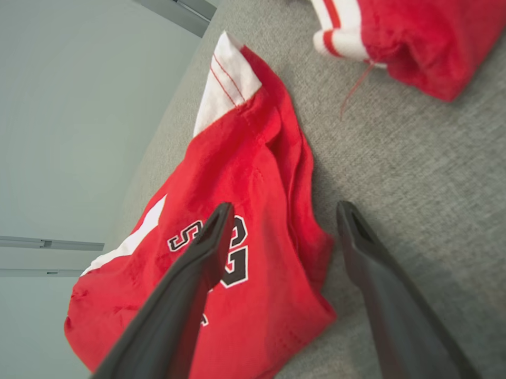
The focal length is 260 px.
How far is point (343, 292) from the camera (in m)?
0.103
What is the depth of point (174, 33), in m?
0.564
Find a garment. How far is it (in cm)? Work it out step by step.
Location: (429, 38)
Edges: (318, 50), (489, 50)
Size in the image = 489 - 318 = 171 px
Actual size ≈ 5.1 cm
Distance from the camera = focal length × actual size / size in the image = 260 × 5.1 / 171 = 7.8 cm
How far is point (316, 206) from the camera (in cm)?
11.7
